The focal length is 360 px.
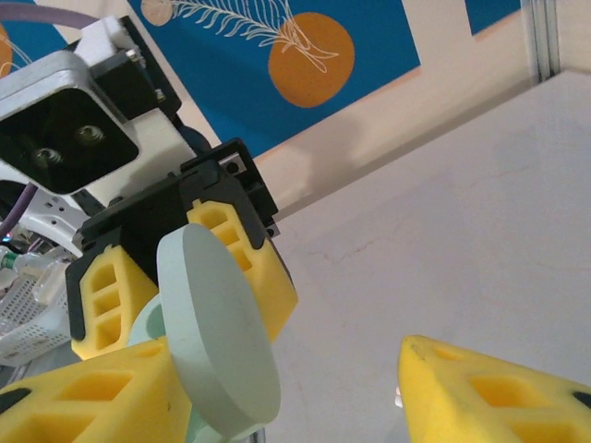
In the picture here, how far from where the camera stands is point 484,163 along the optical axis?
59.9 centimetres

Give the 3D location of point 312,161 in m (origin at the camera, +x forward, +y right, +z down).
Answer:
(0.774, 0.040, -0.127)

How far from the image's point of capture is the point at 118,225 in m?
0.172

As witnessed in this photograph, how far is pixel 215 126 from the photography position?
2.308ft

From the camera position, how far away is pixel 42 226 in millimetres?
437

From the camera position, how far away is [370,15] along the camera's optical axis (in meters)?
0.645

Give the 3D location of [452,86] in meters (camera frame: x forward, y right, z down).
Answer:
(0.737, 0.324, -0.277)

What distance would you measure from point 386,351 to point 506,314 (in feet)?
0.453

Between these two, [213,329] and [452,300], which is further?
[452,300]

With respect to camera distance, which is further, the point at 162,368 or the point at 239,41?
the point at 239,41

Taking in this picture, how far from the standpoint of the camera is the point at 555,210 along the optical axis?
1.525ft

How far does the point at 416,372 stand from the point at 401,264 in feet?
1.499

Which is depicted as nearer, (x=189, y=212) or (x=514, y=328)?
(x=189, y=212)

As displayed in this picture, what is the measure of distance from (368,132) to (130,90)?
66.3 centimetres

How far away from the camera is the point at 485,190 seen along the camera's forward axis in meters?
0.553

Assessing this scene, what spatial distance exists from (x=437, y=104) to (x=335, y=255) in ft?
1.335

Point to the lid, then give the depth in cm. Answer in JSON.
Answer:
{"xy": [217, 332], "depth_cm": 8.6}

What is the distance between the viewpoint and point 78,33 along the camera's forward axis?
60.3cm
